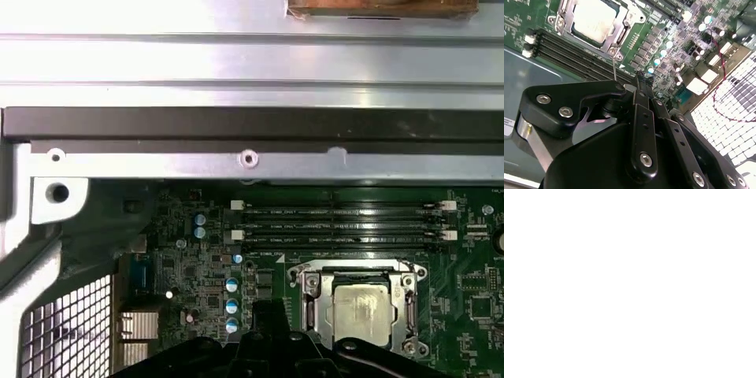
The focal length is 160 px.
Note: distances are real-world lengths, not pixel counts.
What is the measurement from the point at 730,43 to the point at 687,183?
0.181 m

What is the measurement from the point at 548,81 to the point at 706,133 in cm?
20.9

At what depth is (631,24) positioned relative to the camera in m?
0.183

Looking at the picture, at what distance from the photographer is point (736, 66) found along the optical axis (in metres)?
0.174

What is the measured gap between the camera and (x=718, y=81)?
0.620ft

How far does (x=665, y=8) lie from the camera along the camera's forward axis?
0.569ft

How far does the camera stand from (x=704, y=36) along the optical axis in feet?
0.622

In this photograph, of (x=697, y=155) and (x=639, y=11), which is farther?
(x=639, y=11)

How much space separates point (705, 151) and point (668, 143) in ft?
0.089

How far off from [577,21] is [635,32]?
0.071m

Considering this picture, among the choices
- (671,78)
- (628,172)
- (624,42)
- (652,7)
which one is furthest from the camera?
(671,78)

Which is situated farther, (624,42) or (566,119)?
(624,42)

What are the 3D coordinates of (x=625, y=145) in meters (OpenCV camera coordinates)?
(-0.002, 0.024, 0.074)

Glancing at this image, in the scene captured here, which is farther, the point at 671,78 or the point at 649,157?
the point at 671,78

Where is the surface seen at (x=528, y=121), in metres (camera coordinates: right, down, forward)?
(-0.046, 0.013, 0.071)

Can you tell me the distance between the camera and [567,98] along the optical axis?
0.080m

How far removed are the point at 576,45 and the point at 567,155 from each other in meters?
0.175

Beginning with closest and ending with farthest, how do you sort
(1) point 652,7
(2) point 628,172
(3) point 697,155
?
(2) point 628,172 → (3) point 697,155 → (1) point 652,7

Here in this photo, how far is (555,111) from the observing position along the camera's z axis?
0.070 meters

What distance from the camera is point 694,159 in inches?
2.94

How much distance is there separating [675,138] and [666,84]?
0.154m

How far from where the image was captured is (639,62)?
0.211 metres

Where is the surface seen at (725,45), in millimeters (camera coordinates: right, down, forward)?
(113, -57, 182)
